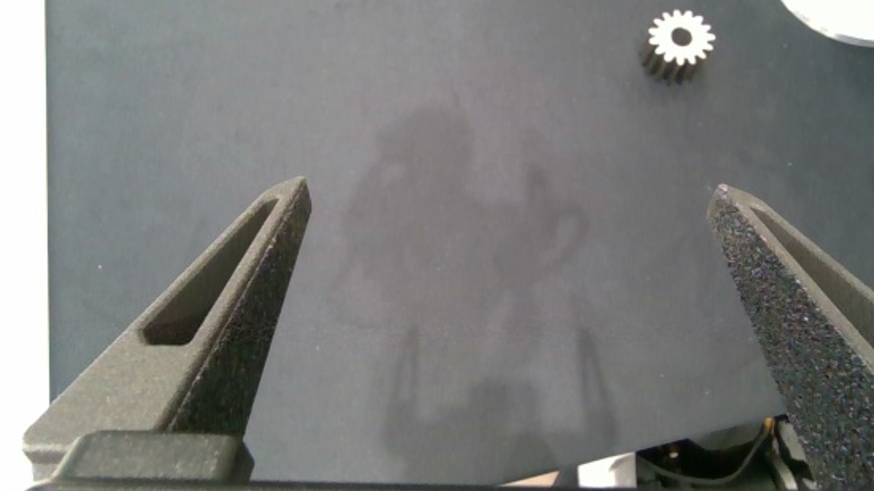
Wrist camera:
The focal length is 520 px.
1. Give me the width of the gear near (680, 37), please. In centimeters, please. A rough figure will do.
Best guess: 4 centimeters.
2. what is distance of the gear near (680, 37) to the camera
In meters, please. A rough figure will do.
0.35 meters from the camera.
